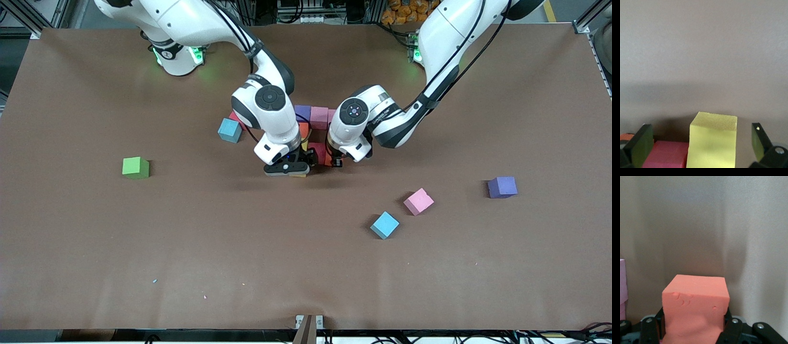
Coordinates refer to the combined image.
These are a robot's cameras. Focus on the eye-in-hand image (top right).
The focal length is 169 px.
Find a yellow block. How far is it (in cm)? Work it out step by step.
Location: (713, 139)
Edges: (689, 139), (735, 141)
Apparent size = sqrt((735 - 689)**2 + (141 - 139)**2) = 46 px
Real size ~ 5.5 cm
Depth = focal length * real size / apparent size = 169 * 5.5 / 46 = 20.2 cm
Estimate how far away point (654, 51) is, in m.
0.273
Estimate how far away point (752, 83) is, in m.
0.252
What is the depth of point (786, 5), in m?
0.249
